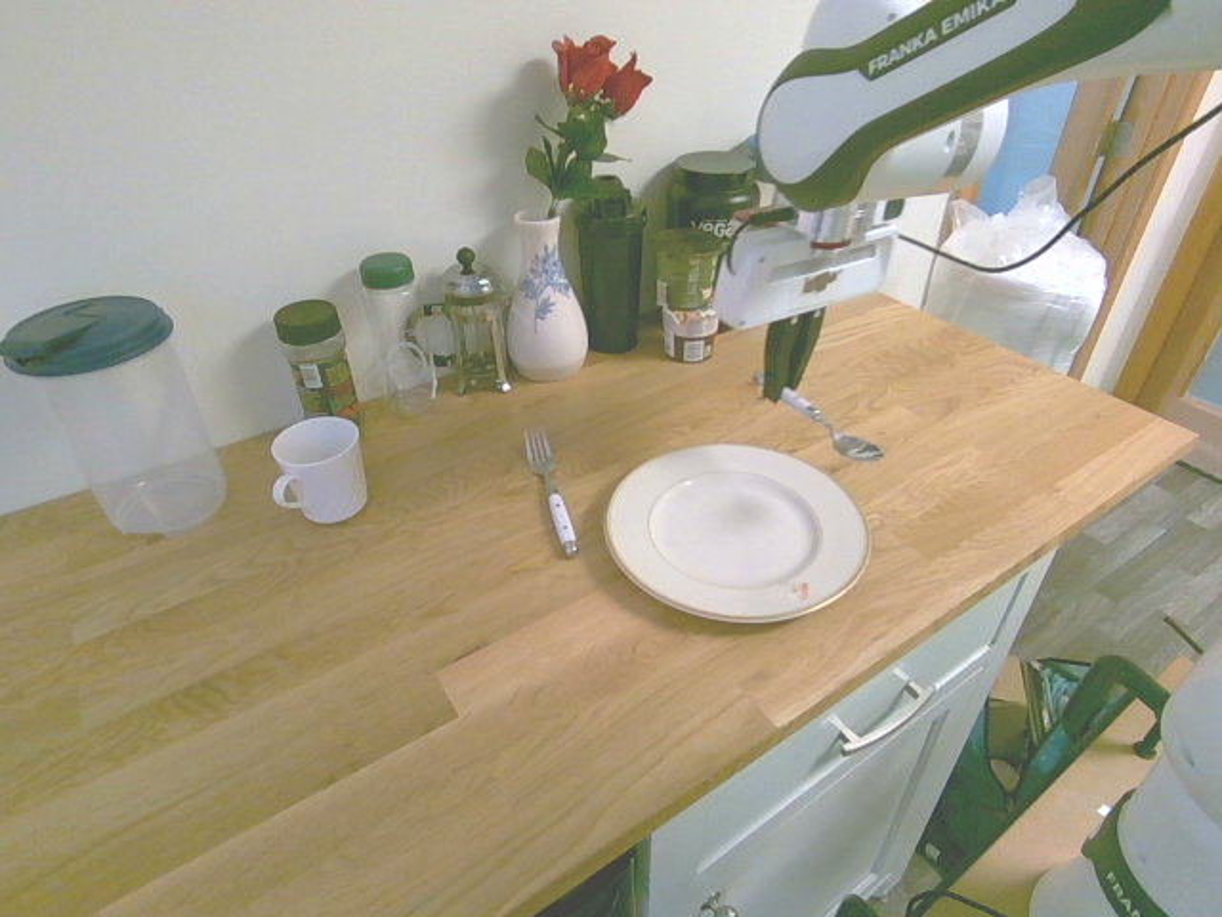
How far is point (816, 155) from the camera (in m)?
0.474
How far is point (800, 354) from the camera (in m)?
0.730
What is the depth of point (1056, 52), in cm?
36.0
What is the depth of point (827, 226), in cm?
61.9
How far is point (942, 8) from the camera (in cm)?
39.8
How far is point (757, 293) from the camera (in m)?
0.637
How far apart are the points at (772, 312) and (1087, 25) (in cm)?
33.1
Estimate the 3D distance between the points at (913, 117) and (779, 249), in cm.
20.7
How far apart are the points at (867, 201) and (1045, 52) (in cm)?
15.4
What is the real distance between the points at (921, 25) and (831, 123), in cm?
6.9
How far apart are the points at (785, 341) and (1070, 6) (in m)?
0.372
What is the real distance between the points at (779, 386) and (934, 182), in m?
0.256
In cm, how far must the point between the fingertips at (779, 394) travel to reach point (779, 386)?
2.5
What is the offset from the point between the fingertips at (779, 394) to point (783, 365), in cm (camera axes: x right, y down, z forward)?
-0.5, -2.4, -3.9
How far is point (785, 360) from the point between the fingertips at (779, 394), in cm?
5.2
